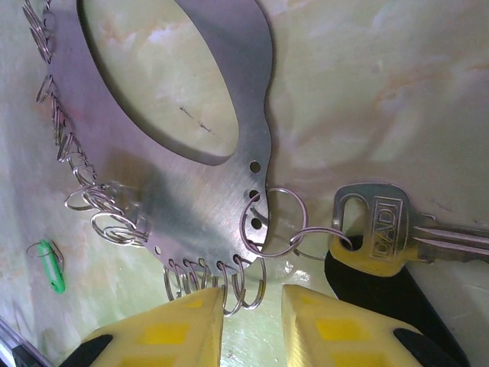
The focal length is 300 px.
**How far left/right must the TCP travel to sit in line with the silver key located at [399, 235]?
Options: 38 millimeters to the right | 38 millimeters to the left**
38 millimeters to the right

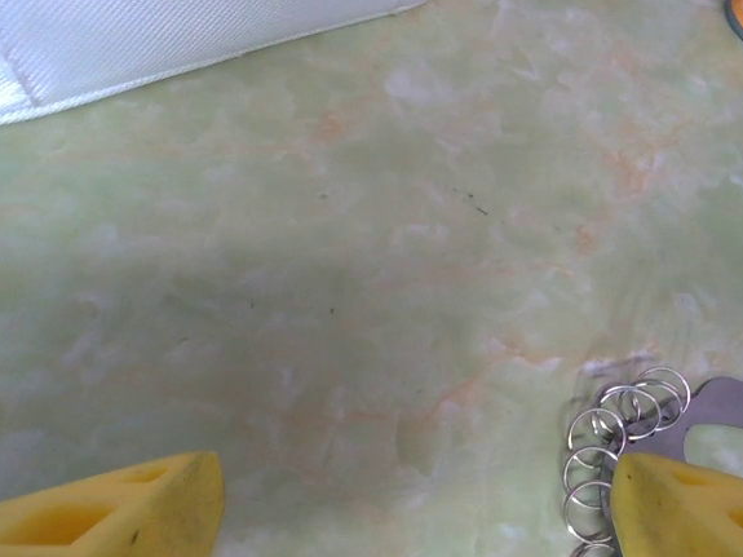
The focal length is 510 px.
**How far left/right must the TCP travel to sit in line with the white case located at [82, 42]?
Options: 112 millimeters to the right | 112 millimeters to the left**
112 millimeters to the left

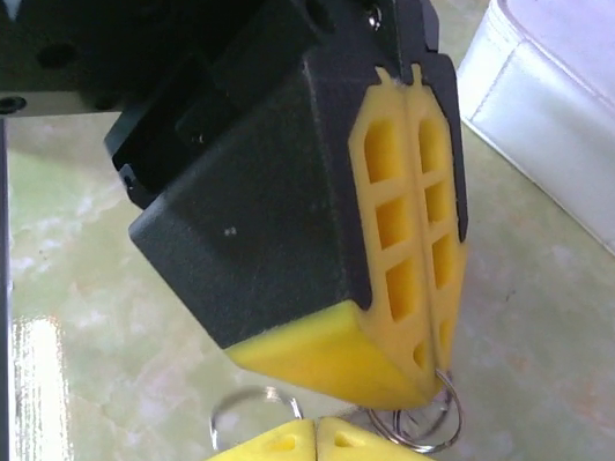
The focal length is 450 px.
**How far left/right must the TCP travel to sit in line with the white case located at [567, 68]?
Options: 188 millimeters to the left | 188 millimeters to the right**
188 millimeters to the right

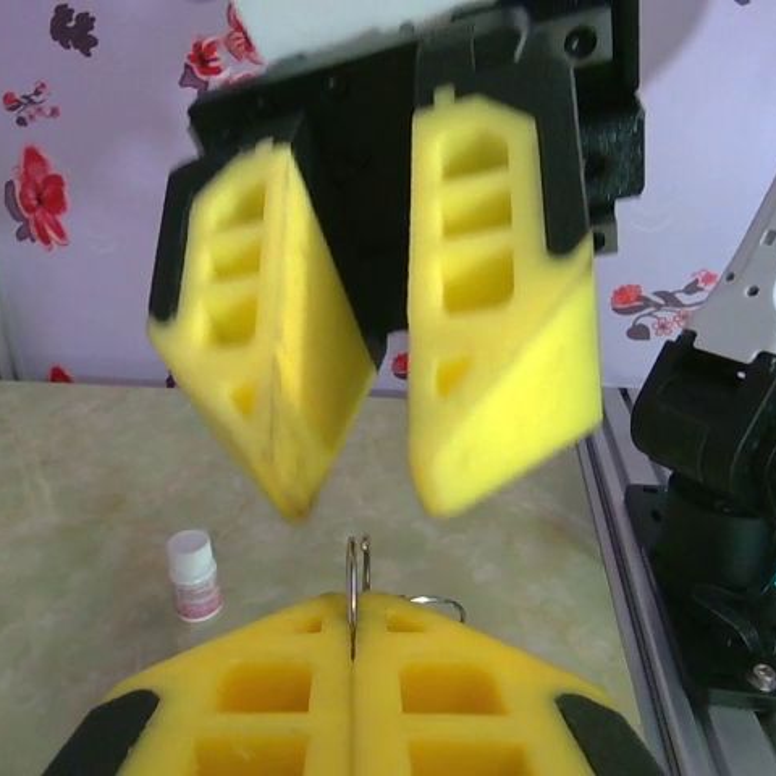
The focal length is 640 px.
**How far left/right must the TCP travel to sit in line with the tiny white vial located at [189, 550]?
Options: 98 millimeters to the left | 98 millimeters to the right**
98 millimeters to the left

